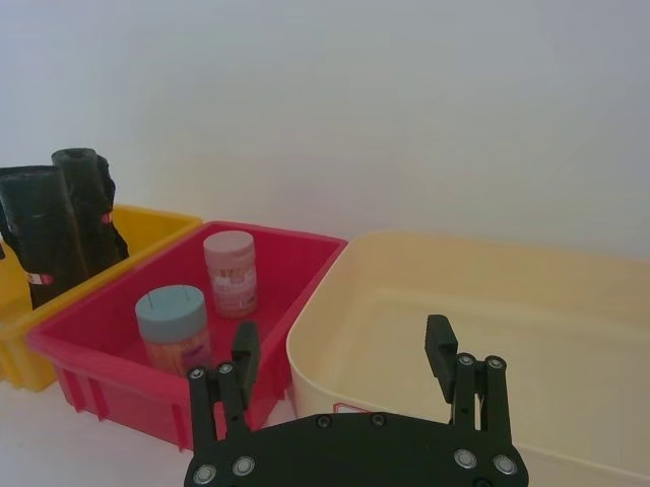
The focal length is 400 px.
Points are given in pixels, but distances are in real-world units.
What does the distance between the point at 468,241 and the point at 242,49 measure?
0.34m

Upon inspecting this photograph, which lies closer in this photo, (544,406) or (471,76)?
(544,406)

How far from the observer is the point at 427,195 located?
0.47 m

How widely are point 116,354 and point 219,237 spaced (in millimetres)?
141

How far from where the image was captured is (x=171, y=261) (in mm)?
411

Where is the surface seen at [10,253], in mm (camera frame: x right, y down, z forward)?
(-350, 11, 437)

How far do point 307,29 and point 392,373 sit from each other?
0.37 m

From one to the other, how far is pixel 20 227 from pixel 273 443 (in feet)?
1.08

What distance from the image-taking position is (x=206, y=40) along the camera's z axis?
1.575 ft

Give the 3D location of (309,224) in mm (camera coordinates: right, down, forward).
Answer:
(-24, -26, 545)

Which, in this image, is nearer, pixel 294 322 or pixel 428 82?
pixel 294 322

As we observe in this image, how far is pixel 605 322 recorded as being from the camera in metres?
0.40

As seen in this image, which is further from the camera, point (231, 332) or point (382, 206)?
point (382, 206)

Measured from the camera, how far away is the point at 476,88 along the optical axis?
40.0 centimetres

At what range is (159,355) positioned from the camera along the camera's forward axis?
290 mm

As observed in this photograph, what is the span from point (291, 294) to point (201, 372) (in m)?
0.31

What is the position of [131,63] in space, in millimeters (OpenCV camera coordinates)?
(-264, -244, 535)

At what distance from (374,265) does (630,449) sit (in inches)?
10.20

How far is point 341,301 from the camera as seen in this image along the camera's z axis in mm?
389

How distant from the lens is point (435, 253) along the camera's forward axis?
0.43m

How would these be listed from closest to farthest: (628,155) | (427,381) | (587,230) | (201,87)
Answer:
(427,381), (628,155), (587,230), (201,87)

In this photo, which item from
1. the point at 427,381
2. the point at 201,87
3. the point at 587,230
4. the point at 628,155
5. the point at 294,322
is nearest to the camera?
the point at 294,322

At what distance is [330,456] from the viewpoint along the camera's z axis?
0.342ft
